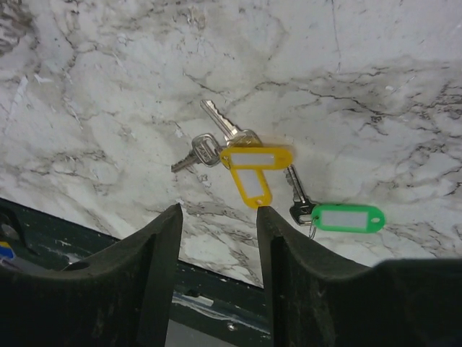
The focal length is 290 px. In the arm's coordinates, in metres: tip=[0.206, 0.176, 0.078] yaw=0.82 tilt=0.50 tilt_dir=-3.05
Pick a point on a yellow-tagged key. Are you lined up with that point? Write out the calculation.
Yellow-tagged key: pixel (254, 158)
Spot straight below the gripper: (252, 160)
Offset right in the image: about 0.001 m
Offset up in the image: about 0.001 m
Image right, in the arm's axes = (cos(yaw), sin(yaw)) = (cos(0.82), sin(0.82)) = (0.682, 0.731)
Image up, in the arm's axes = (-sin(yaw), cos(yaw)) = (-0.731, 0.682)
Move = offset right * image right + offset up * image up = 0.001 * (0.682, 0.731) + 0.001 * (-0.731, 0.682) = (0.000, 0.001) m
New position = tip + move = (0.206, 0.176) + (0.000, 0.001) = (0.206, 0.177) m
Length of the move = sqrt(0.000^2 + 0.001^2) = 0.001 m
Lined up (within 0.02 m)? 0.001 < 0.02, so yes
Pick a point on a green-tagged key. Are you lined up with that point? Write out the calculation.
Green-tagged key: pixel (349, 218)
Spot straight below the gripper: (252, 160)
Offset right in the image: about 0.069 m
Offset up in the image: about -0.036 m
Image right, in the arm's axes = (cos(yaw), sin(yaw)) = (cos(0.82), sin(0.82)) = (0.682, 0.731)
Image up, in the arm's axes = (-sin(yaw), cos(yaw)) = (-0.731, 0.682)
Move = offset right * image right + offset up * image up = 0.069 * (0.682, 0.731) + (-0.036) * (-0.731, 0.682) = (0.073, 0.026) m
New position = tip + move = (0.206, 0.176) + (0.073, 0.026) = (0.279, 0.202) m
Length of the move = sqrt(0.073^2 + 0.026^2) = 0.077 m
Lined up (within 0.02 m)? 0.077 >= 0.02, so no
